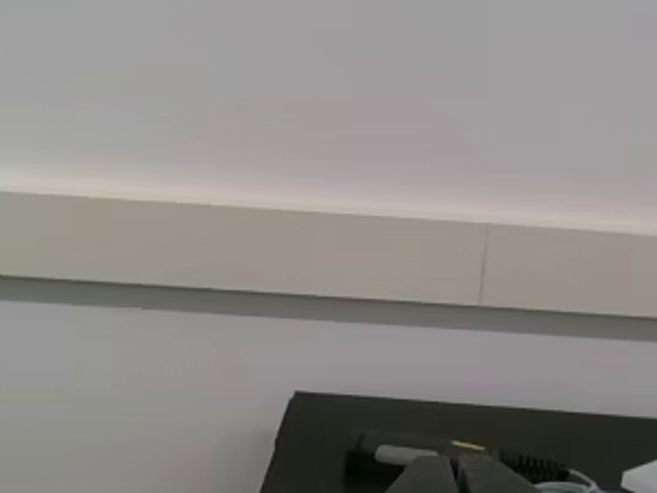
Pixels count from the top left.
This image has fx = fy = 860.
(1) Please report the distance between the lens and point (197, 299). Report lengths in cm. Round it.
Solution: 115cm.
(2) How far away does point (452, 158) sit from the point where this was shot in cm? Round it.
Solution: 111cm.
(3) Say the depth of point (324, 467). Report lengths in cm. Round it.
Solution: 91cm.
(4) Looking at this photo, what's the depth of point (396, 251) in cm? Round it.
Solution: 112cm.
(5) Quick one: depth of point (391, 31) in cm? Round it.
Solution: 108cm.
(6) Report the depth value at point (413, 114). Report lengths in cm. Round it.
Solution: 110cm.
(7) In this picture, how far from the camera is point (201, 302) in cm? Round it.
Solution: 115cm.
